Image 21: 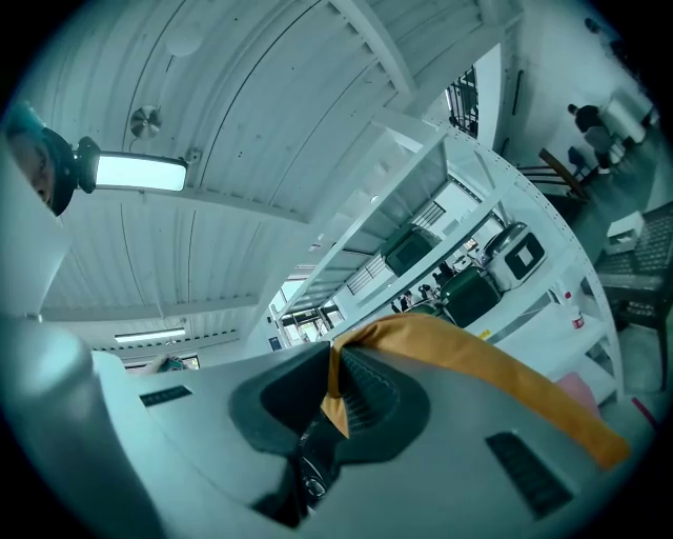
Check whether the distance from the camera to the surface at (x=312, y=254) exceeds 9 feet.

yes

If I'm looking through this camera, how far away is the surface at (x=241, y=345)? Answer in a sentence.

The depth is 12.2 feet.

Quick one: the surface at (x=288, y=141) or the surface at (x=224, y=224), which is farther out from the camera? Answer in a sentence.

The surface at (x=224, y=224), it's more distant.

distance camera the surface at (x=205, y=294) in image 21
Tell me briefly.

6.8 feet from the camera.

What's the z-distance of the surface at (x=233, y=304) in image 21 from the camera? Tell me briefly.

About 8.4 feet from the camera.

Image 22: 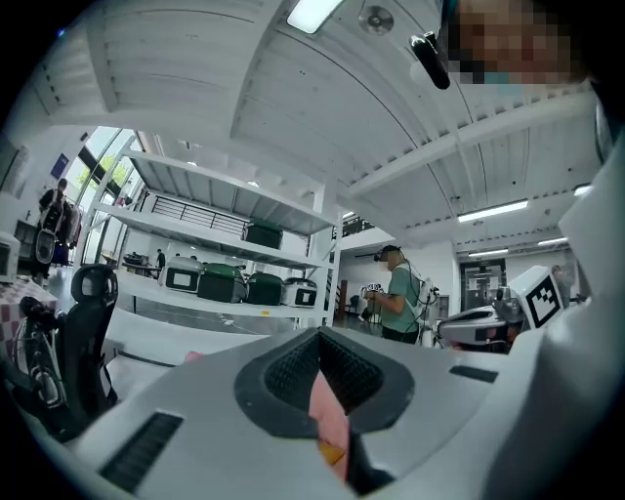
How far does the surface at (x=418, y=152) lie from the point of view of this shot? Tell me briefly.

4.2 feet, roughly.

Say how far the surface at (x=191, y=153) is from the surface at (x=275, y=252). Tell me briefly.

Approximately 18.0 feet.

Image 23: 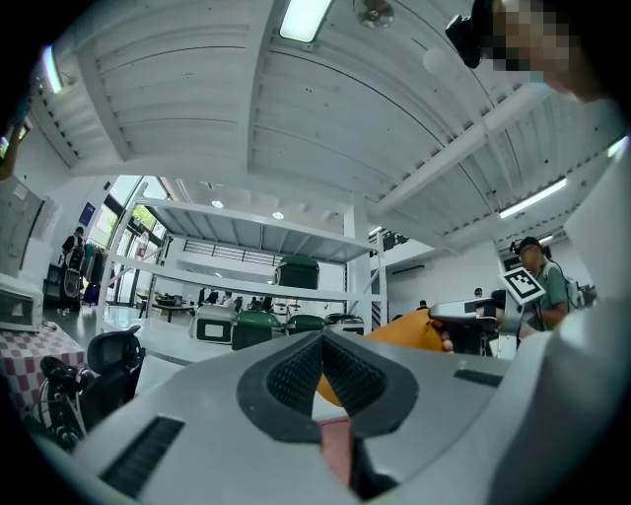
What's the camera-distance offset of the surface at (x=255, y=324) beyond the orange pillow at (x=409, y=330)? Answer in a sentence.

The gap is 2.0 feet.

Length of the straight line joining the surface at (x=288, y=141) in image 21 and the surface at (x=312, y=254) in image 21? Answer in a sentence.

I'd say 17.5 feet.

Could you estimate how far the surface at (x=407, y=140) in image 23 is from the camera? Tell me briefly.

Looks like 3.7 feet.

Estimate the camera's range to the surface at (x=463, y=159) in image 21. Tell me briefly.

2.8 feet from the camera.

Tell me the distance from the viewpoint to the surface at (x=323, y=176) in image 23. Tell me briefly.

Roughly 5.7 feet.

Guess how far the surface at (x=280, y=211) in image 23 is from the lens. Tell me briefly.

Roughly 16.5 feet.

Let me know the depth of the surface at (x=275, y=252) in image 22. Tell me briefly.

3.3 feet.

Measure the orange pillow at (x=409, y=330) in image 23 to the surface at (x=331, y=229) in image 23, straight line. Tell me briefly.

About 15.4 feet, straight-line.

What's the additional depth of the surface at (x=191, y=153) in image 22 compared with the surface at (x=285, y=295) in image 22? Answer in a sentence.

The gap is 7.4 feet.

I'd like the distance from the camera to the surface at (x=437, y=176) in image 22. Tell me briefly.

Roughly 5.2 feet from the viewpoint.

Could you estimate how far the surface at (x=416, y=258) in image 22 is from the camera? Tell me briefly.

Somewhere near 12.3 feet.

